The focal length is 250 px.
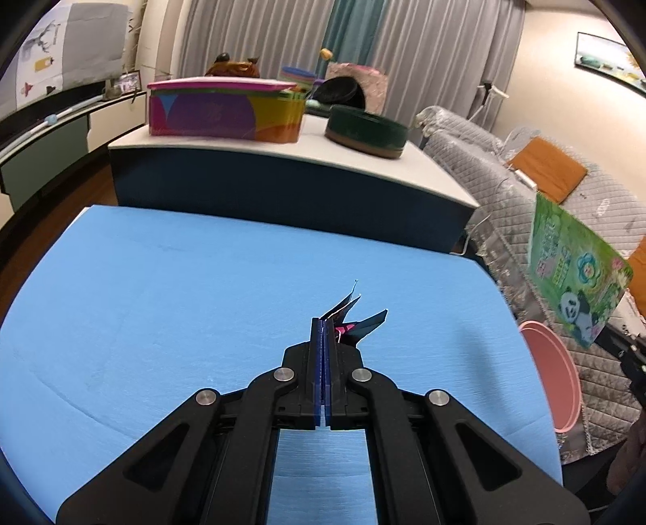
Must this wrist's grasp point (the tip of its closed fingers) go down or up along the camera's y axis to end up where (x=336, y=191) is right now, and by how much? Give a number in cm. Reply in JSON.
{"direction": "up", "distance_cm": 12.8}

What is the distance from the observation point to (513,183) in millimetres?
762

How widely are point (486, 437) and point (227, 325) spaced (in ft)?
0.693

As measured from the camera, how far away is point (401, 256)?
34.5cm

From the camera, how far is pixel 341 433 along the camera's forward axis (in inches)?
6.32

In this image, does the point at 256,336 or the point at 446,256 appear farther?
the point at 446,256

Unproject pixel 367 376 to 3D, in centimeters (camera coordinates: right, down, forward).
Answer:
(1.5, 3.8, 7.6)

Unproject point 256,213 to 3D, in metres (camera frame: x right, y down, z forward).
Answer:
(-0.092, -0.069, 0.330)

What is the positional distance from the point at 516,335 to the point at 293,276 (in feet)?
1.097

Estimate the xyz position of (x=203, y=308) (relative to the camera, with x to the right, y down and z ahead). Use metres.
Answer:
(-0.114, 0.043, 0.215)

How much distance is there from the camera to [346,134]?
0.347m

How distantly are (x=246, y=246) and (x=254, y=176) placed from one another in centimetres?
9.1

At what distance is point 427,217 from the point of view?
340 millimetres

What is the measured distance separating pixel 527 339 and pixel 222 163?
625mm

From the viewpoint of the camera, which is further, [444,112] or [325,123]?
[444,112]

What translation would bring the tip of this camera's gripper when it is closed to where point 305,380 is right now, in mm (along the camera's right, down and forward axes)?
(-6, 6, -51)

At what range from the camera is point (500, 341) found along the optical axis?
0.263 metres

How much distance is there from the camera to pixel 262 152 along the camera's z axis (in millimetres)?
277

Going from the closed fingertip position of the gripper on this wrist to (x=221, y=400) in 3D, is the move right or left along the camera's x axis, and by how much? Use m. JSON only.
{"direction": "left", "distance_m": 0.032}

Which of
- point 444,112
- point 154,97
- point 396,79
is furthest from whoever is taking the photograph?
point 396,79

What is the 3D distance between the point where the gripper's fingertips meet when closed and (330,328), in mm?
21

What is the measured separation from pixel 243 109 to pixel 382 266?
0.278m

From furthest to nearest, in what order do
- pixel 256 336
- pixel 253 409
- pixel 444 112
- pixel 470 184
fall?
pixel 444 112 > pixel 470 184 > pixel 256 336 > pixel 253 409

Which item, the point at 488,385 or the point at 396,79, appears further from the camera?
the point at 396,79

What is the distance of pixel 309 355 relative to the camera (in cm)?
9.2

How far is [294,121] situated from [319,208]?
128 millimetres

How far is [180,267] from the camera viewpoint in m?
0.241
